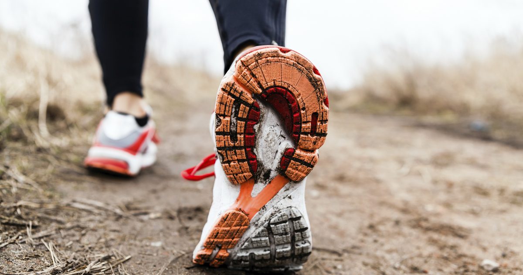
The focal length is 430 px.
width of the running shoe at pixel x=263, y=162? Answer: It measures about 10.0cm.
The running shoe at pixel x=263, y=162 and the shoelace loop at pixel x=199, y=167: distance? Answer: Around 8.6cm.
